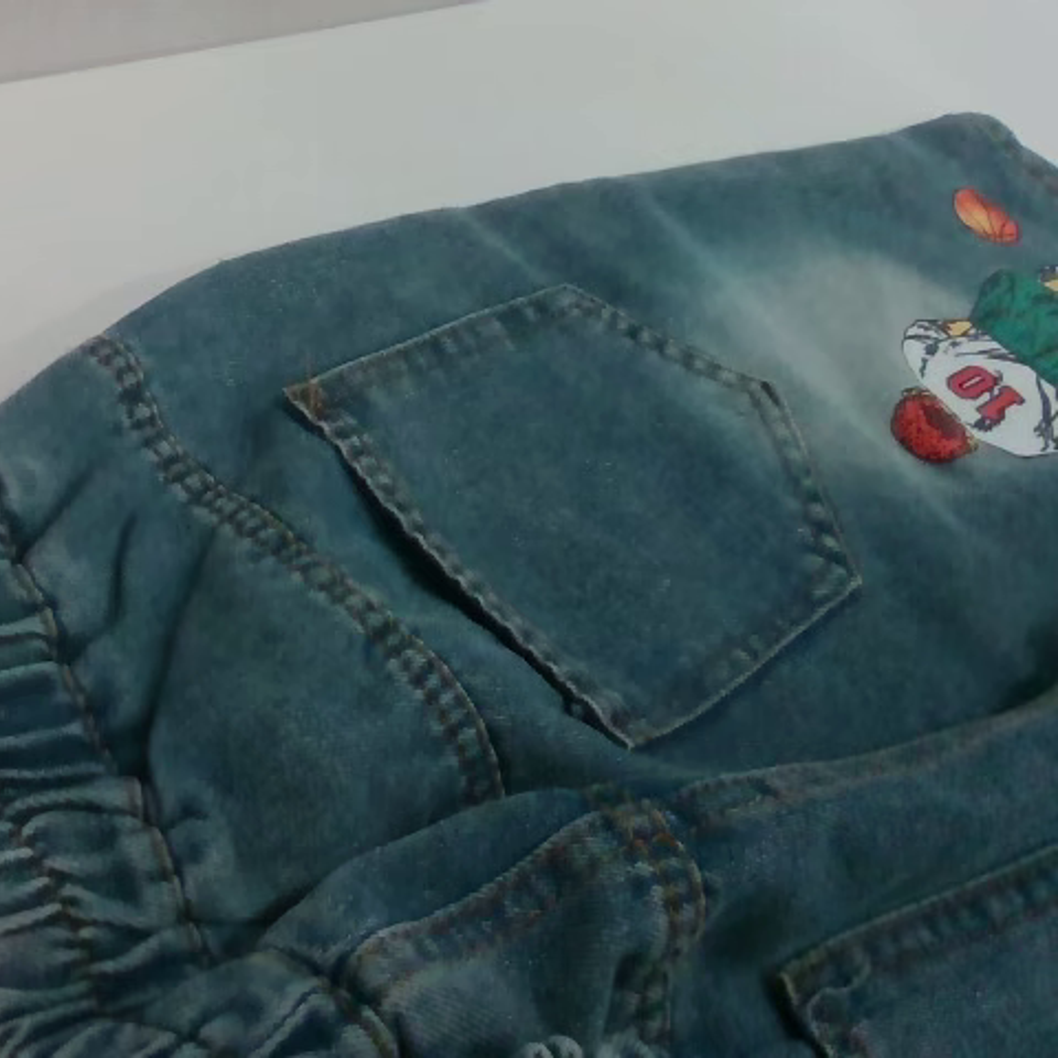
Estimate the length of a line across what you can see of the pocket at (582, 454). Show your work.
Physical size ≈ 13.4 cm
Opposite edges: (470, 317), (757, 669)
Size in pixels = √((757 − 470)² + (669 − 317)²) = 454 px
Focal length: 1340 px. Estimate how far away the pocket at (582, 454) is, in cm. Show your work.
Depth = focal length × physical size ÷ size in pixels = 1340 × 13.4 ÷ 454 = 39.6 cm
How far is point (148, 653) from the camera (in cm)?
29.9
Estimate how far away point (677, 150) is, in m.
0.514
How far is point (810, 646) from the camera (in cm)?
37.1
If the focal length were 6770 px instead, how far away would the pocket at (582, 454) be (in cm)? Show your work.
Depth = focal length × physical size ÷ size in pixels = 6770 × 13.4 ÷ 454 = 199.8 cm
